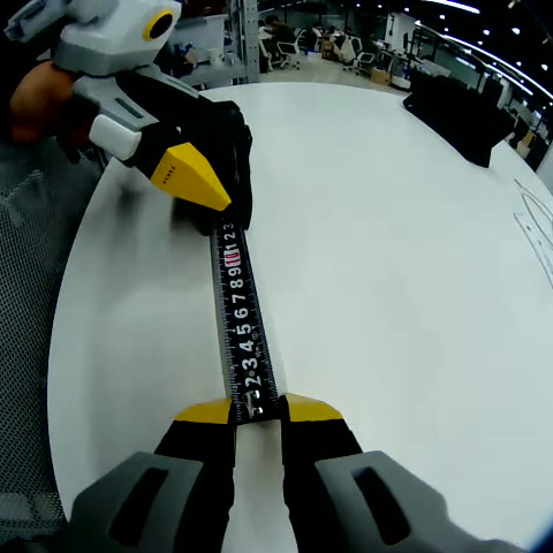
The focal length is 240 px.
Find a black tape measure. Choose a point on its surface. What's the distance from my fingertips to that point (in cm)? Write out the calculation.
Where the fingertips would meet: at (259, 394), depth ≈ 12.5 cm
Black tape measure: at (250, 379), depth ≈ 11.8 cm
Forward = object depth - fingertip depth = 11.8 - 12.5 = -0.7 cm
Right of the fingertips ≈ -0.5 cm
Down from the fingertips ≈ -1.2 cm
Straight-line distance = √(forward² + right² + down²) = √((-0.7)² + (-0.5)² + (-1.2)²) = 1.5 cm
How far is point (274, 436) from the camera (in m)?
0.11
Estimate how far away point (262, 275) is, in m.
0.16
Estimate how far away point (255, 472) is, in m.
0.10
